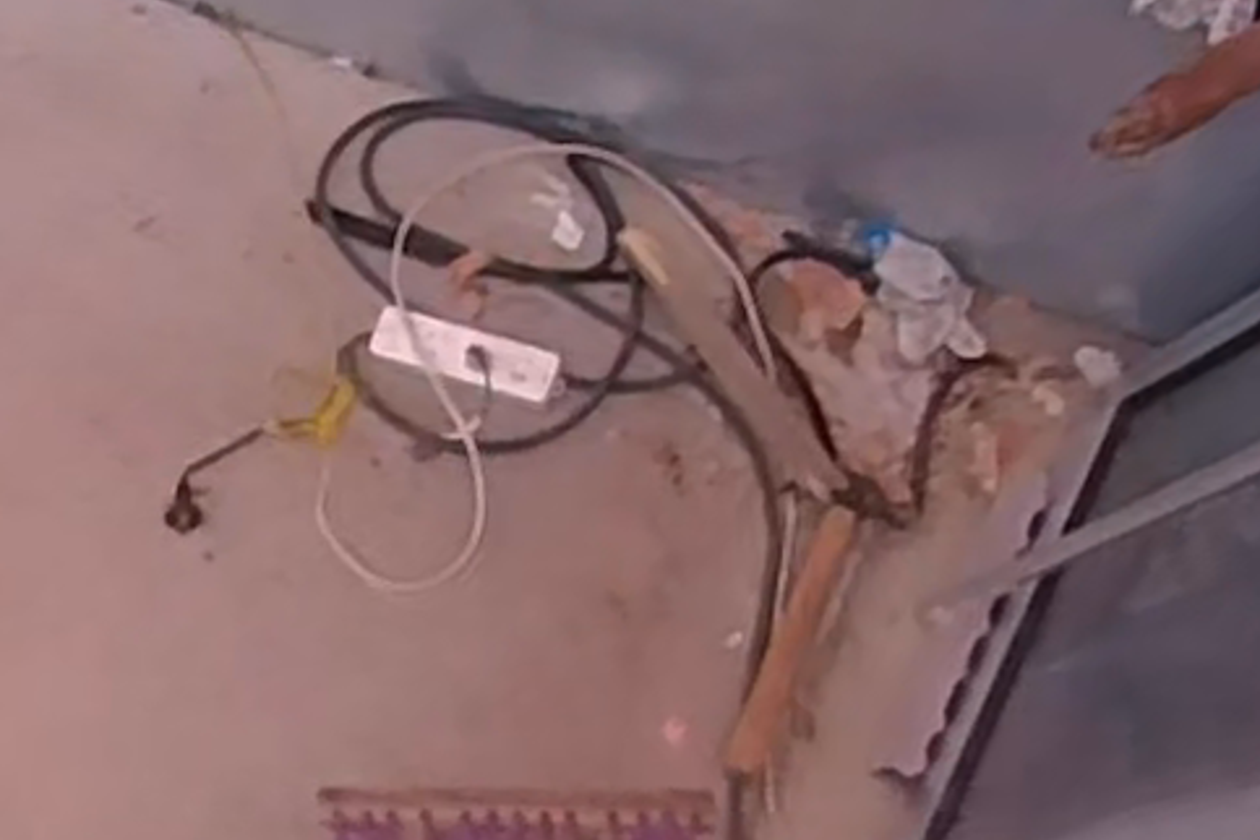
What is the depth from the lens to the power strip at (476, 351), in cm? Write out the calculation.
Opposite edges: (372, 330), (561, 385)
Real span across the view ~ 19.4 cm
Span in pixels = sqrt((561 - 372)**2 + (385 - 330)**2) = 197 px
Focal length ~ 1830 px
Depth = focal length * real span / span in pixels = 1830 * 19.4 / 197 = 180.2 cm
